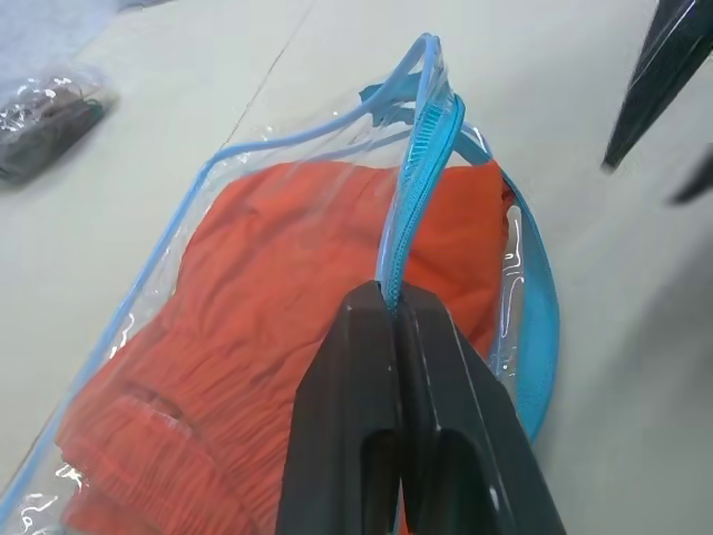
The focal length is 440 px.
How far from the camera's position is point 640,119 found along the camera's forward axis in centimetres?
11.8

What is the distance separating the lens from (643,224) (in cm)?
18.6

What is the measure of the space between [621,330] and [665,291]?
0.080 ft

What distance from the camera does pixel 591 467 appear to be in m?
0.140

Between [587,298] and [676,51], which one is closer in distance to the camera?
[676,51]

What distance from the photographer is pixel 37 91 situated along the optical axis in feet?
1.632

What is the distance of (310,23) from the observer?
1.548 feet

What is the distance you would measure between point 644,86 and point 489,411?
10.3cm

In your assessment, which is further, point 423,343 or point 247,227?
point 247,227

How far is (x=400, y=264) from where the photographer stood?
0.282 feet

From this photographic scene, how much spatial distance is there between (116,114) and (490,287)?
499 mm

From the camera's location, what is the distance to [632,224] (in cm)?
18.8

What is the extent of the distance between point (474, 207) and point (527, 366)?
0.212ft

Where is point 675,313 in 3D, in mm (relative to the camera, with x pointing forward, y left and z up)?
(161, -118, -16)

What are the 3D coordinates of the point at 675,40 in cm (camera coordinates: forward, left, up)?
(10.7, -7.8, 5.6)

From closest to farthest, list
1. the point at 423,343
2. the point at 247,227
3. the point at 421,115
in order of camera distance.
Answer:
1. the point at 423,343
2. the point at 421,115
3. the point at 247,227

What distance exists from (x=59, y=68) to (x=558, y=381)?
63.4 cm

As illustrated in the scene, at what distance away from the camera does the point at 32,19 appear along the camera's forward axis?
0.504 metres

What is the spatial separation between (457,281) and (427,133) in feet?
0.270

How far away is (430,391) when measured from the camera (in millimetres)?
61

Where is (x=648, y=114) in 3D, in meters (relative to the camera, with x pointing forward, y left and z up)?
(0.116, -0.078, 0.042)

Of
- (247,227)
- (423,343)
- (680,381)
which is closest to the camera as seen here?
(423,343)

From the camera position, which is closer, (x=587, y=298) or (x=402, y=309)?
(x=402, y=309)
